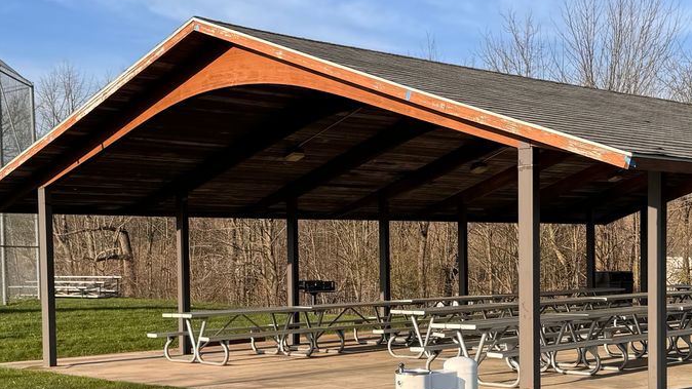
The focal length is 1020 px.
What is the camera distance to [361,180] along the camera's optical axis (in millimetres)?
15710

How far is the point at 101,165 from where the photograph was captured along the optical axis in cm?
1352

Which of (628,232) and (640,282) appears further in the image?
(628,232)

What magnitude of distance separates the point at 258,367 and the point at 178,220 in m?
3.35

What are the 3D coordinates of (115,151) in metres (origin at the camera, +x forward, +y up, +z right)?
(13.05, 0.51, -2.85)

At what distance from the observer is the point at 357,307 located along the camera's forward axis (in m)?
14.9

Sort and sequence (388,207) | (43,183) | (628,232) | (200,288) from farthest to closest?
1. (200,288)
2. (628,232)
3. (388,207)
4. (43,183)

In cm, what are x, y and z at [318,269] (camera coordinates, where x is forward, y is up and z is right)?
(3041, -226, -79)

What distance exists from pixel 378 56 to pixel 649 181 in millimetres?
3597

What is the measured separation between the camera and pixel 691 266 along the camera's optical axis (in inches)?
1095

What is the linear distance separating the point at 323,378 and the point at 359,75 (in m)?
4.19

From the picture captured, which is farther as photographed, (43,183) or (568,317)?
(43,183)

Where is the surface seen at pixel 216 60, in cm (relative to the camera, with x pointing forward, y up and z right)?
(1087, 137, -133)

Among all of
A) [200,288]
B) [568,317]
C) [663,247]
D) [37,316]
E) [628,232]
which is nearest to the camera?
[663,247]

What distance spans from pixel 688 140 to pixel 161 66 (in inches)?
220

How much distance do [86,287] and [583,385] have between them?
22.8 meters

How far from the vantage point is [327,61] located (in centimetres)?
940

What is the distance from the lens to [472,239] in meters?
27.9

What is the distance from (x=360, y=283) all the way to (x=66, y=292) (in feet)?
30.0

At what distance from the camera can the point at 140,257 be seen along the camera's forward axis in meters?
35.2

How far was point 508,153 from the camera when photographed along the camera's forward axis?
15.0 meters

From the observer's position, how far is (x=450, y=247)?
28.2 metres

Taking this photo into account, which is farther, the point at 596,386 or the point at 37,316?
the point at 37,316
